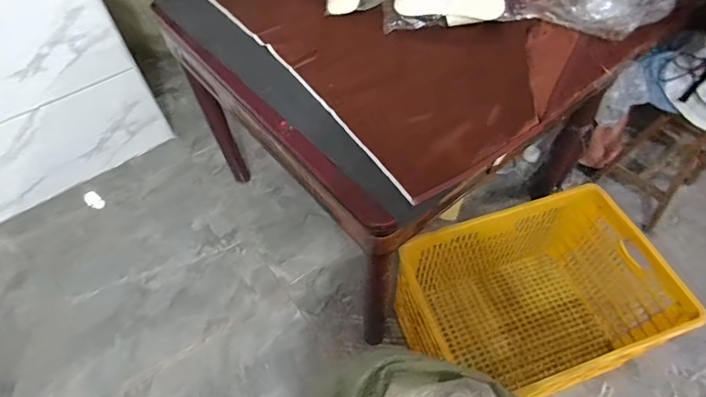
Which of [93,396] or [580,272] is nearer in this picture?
[93,396]

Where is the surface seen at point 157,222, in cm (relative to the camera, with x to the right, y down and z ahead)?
(-79.5, 10.1, 171.9)

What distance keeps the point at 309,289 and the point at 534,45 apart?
1.057 m

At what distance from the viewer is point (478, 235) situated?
1293 mm

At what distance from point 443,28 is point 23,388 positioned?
1.654m

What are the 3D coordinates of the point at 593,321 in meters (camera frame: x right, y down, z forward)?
(0.853, 0.435, 1.438)

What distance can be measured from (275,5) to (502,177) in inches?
48.27

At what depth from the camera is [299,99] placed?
98.2 cm

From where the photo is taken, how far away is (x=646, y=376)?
1.353 meters

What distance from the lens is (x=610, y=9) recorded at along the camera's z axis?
105.4 centimetres

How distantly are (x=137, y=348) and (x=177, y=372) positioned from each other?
0.682ft

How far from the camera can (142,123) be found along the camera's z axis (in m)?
1.947

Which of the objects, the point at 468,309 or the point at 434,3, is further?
the point at 468,309

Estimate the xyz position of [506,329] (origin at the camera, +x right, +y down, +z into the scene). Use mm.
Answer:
(544, 464, 1444)

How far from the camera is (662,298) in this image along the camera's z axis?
1128mm

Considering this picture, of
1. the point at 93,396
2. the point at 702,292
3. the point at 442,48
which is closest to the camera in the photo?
the point at 442,48

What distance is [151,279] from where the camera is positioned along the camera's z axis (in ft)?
5.150

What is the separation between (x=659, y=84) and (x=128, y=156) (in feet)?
6.968

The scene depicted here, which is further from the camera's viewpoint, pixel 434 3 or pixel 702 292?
pixel 702 292

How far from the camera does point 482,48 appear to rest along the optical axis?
1.089 metres

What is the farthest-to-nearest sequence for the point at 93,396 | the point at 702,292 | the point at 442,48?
the point at 702,292 → the point at 93,396 → the point at 442,48

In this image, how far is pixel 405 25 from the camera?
3.673 feet

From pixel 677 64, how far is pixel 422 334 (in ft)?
3.935
